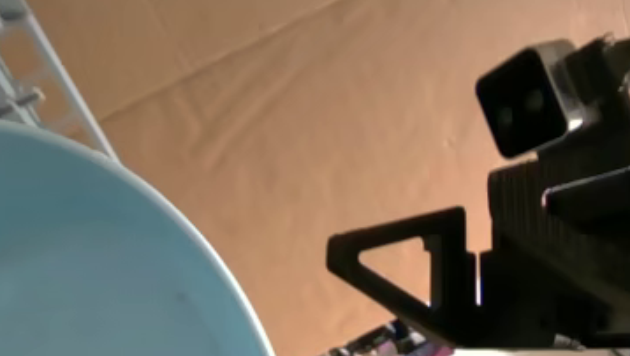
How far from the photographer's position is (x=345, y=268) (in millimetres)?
246

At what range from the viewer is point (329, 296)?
29.27 inches

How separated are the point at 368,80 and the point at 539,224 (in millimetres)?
518

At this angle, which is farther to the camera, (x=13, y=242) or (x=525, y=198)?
(x=525, y=198)

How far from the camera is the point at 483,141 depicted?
27.87 inches

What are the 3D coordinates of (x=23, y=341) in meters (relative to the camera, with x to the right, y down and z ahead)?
(-0.068, 0.038, 0.129)

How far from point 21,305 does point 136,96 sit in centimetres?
53.3

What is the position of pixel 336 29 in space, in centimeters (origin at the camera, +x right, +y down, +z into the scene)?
(2.4, -16.3, 64.4)

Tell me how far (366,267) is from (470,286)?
0.179 feet

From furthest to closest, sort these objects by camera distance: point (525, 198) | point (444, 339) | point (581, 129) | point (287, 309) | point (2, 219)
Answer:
point (287, 309)
point (444, 339)
point (581, 129)
point (525, 198)
point (2, 219)

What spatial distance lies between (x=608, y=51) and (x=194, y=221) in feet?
1.729

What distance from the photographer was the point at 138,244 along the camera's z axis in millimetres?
123

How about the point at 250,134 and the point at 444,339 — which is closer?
the point at 444,339

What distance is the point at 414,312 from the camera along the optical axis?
260 millimetres

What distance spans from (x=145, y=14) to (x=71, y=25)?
0.077 m

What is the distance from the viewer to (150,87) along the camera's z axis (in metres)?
0.632

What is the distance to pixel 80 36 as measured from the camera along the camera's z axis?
602 millimetres

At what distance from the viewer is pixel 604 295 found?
6.54 inches

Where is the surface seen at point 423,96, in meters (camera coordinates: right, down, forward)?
(0.125, -0.094, 0.680)

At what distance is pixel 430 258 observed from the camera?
0.272 metres

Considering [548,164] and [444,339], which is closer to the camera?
[548,164]

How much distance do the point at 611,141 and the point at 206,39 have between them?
1.677 feet

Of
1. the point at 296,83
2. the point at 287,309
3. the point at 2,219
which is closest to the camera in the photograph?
the point at 2,219
